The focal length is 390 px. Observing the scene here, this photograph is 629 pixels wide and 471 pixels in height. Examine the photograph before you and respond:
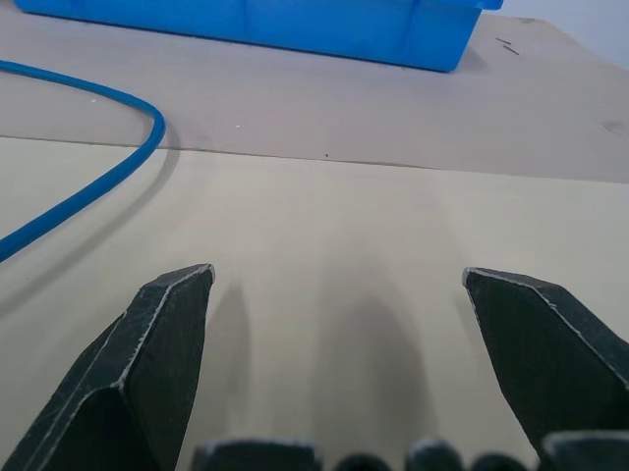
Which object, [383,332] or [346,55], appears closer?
[383,332]

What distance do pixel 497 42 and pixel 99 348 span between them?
0.435 metres

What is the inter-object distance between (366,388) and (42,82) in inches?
8.27

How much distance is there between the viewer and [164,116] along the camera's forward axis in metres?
0.182

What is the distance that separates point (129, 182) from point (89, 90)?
0.271 feet

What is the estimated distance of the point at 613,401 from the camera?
0.058 metres

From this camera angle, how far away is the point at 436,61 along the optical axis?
0.280m

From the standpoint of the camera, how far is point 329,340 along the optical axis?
0.110 metres

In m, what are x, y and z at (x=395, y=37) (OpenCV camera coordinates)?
(0.059, -0.136, 0.266)

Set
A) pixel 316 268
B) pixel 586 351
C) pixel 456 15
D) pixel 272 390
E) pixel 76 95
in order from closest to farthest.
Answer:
pixel 586 351 → pixel 272 390 → pixel 316 268 → pixel 76 95 → pixel 456 15

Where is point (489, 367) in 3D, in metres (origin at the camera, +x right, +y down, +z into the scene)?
(0.050, 0.037, 0.107)

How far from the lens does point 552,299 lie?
7.1 centimetres

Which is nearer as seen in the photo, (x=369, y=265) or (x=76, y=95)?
(x=369, y=265)

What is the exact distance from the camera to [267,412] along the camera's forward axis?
94 millimetres

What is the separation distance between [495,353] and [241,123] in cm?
14.9

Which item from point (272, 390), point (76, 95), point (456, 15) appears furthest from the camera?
point (456, 15)

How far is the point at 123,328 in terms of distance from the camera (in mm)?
65

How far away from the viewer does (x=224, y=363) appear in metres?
0.101

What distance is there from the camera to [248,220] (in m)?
0.139

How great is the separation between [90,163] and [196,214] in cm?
5.0

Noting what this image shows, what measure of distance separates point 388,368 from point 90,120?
0.533 ft

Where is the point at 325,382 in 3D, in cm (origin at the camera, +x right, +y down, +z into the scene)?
(0.4, 3.8, 10.1)
